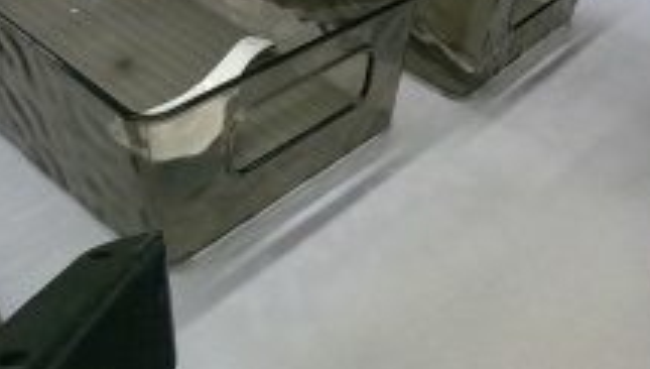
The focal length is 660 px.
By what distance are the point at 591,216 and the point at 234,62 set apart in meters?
0.195

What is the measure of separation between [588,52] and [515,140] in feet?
0.392

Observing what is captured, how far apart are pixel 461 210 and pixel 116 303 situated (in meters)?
0.241

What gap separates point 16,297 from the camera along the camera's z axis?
0.813 feet

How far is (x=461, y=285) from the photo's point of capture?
0.882 ft

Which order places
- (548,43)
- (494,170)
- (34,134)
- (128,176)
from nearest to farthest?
(128,176) < (34,134) < (494,170) < (548,43)

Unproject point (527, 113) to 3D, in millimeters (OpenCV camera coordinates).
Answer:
(114, -40, 365)

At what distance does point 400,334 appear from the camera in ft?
0.816

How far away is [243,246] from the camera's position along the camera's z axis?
27.5cm

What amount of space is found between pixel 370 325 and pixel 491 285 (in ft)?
0.187

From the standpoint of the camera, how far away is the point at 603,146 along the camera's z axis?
1.142ft

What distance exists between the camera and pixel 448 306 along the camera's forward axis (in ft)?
0.855

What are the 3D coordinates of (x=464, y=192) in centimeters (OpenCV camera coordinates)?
(6.7, 0.4, 31.1)

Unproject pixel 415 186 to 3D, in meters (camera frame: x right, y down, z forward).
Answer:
(0.044, 0.001, 0.312)

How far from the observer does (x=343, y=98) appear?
1.164 feet

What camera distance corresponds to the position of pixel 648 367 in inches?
9.66

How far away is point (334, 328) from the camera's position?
0.248m

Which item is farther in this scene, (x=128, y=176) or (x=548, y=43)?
(x=548, y=43)

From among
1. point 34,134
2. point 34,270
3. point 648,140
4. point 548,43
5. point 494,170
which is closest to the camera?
point 34,270

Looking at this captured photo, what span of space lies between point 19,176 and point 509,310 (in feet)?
0.712

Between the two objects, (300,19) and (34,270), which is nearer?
(34,270)

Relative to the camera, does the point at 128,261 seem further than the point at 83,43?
No

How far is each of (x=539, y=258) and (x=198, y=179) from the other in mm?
151
